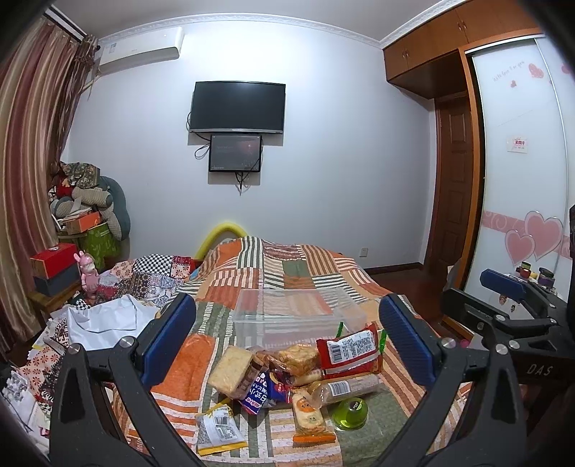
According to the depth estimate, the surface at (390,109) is 1.77 meters from the camera.
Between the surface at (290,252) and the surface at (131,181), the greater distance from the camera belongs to the surface at (131,181).
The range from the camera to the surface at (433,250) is 2.04 meters.
